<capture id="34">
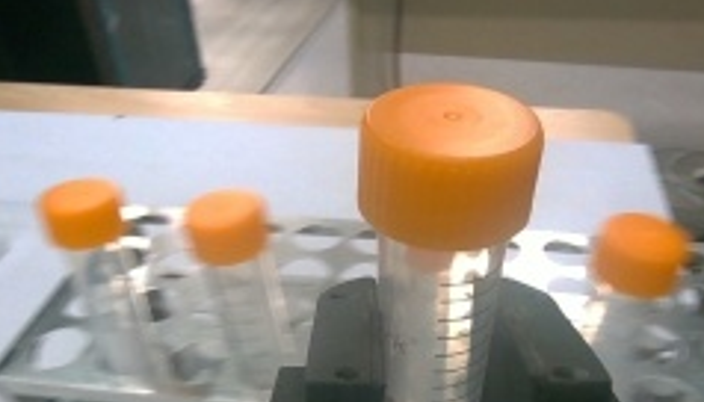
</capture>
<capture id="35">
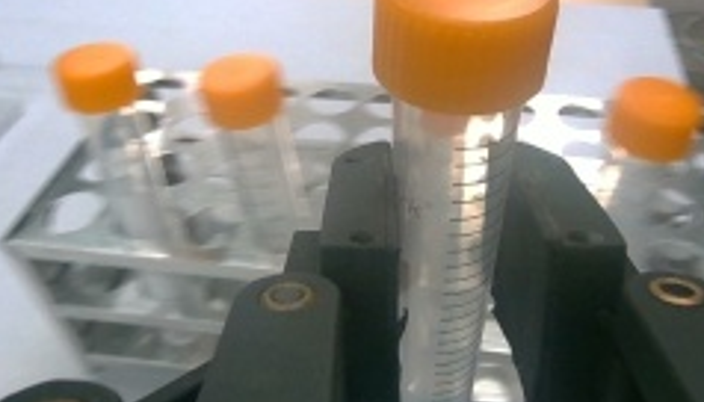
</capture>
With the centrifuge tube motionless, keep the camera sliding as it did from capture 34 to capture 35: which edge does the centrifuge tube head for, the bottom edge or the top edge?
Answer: the top edge
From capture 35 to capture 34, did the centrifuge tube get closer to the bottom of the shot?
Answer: yes
